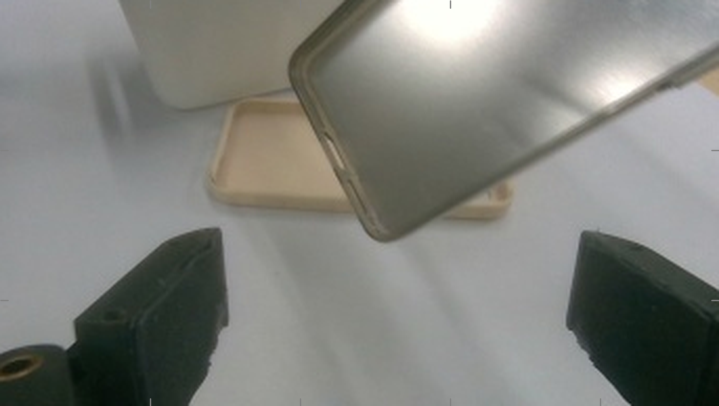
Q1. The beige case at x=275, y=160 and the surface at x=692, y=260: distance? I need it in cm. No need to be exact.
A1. 24 centimetres

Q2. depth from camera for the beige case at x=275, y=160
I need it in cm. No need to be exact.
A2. 27 centimetres

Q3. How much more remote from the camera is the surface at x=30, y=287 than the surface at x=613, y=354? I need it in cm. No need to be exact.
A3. 12 centimetres

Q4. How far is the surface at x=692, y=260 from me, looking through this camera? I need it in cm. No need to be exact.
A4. 24 centimetres

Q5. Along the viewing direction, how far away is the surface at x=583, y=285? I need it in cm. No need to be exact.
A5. 9 centimetres

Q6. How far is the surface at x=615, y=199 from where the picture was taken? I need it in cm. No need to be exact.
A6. 27 centimetres

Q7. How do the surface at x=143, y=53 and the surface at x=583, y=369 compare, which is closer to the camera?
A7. The surface at x=583, y=369

